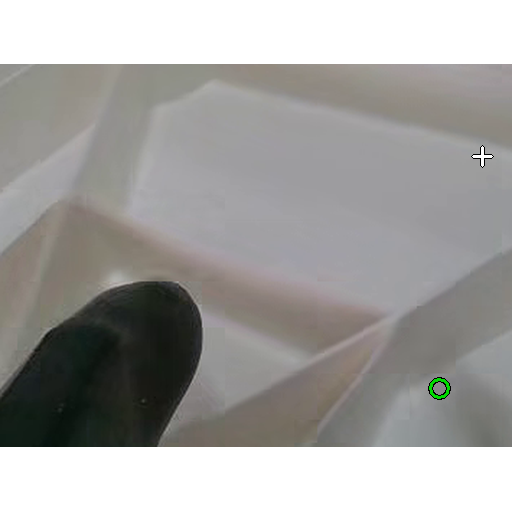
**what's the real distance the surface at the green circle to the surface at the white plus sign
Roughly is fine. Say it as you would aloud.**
ninety-one millimetres

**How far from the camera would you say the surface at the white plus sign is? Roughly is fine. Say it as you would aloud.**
one hundred eighty-nine millimetres

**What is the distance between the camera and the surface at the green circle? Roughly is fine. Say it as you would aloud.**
one hundred thirty-three millimetres

